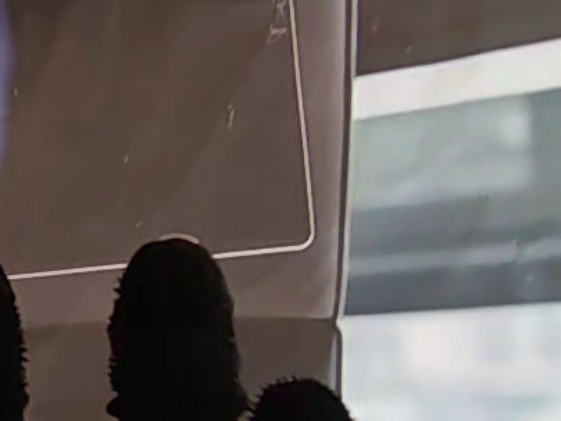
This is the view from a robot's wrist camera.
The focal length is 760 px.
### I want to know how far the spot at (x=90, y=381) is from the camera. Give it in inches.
19.9 in

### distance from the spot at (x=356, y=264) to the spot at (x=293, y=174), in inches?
2.6 in

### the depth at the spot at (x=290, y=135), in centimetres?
49.3 cm

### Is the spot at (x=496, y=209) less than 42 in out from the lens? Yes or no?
Yes

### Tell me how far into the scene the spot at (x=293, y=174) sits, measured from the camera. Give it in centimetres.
49.2 cm

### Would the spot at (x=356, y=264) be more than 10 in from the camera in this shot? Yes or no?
Yes

